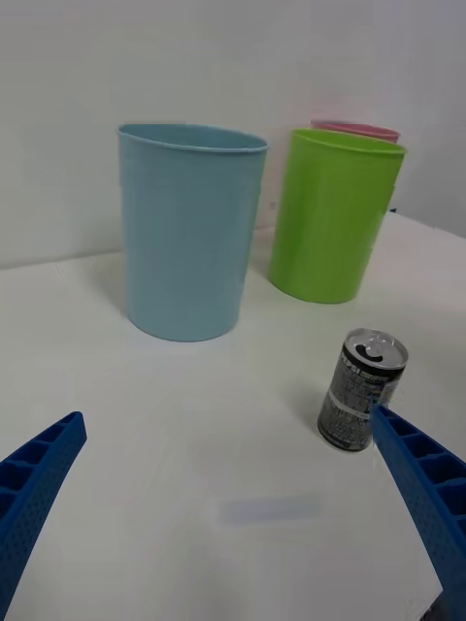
What's the light blue bin at column 189, row 229's width? Give it in inches. Answer: 6
The length of the light blue bin at column 189, row 229 is what? Give it in inches. Answer: 10
In the real world, how long is the small aluminum can? Give it in inches. Answer: 4
Nearer to camera: the light blue bin at column 189, row 229, or the bright green bin at column 332, row 215? Answer: light blue bin
